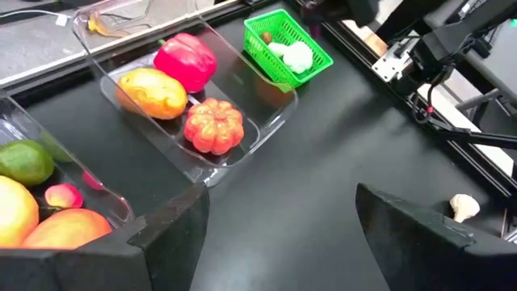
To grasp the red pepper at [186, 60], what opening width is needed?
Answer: 3.0 inches
